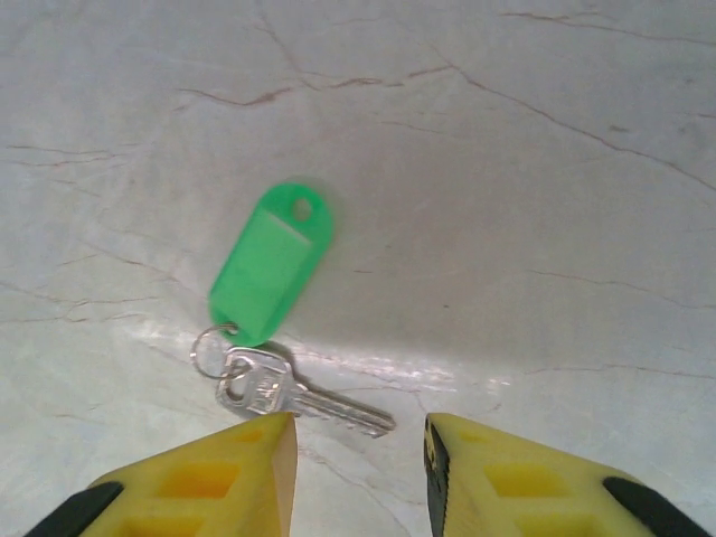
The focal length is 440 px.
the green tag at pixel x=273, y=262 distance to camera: 118 millimeters.
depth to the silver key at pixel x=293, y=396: 131 millimeters.
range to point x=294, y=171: 114 millimeters.
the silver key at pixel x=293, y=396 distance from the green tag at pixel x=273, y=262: 42 millimeters.
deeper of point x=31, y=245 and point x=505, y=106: Point x=31, y=245.
